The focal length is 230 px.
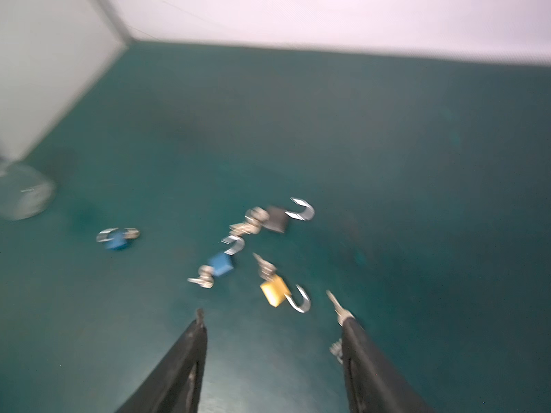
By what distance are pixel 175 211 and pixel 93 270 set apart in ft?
0.480

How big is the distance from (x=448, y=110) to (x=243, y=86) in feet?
1.222

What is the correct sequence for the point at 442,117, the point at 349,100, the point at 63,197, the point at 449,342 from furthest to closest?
the point at 63,197 → the point at 349,100 → the point at 442,117 → the point at 449,342

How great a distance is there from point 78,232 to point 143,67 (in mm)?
436

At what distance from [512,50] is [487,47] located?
0.035 meters

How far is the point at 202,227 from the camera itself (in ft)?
1.163

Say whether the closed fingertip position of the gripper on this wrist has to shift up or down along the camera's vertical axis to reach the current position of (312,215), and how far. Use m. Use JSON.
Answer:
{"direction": "up", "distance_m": 0.036}

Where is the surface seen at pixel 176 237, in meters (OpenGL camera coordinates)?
(-0.150, -0.044, -0.355)

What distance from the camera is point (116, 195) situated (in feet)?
1.367

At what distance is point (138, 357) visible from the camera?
29.1 centimetres

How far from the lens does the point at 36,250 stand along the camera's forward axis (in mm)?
396

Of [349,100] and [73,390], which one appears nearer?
[73,390]

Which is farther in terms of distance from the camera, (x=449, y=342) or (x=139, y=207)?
(x=139, y=207)

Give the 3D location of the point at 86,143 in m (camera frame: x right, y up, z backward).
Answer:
(-0.412, 0.130, -0.501)

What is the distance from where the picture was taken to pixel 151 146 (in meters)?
0.458

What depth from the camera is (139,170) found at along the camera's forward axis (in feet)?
1.423

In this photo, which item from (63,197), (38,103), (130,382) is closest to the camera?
(130,382)

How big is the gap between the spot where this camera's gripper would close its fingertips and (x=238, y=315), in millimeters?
214

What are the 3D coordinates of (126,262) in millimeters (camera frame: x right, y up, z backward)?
(-224, -78, -353)

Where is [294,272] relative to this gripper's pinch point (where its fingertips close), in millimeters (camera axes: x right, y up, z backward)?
(27, -31, -203)

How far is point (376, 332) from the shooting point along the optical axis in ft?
0.839

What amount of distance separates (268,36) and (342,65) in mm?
189

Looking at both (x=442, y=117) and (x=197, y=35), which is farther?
(x=197, y=35)

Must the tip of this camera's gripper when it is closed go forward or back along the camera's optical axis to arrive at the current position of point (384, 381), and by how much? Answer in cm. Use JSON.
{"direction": "back", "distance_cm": 3.3}

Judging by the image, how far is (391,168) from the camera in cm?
33.7

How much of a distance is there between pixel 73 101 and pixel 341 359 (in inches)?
32.19

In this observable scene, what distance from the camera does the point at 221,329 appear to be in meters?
0.286
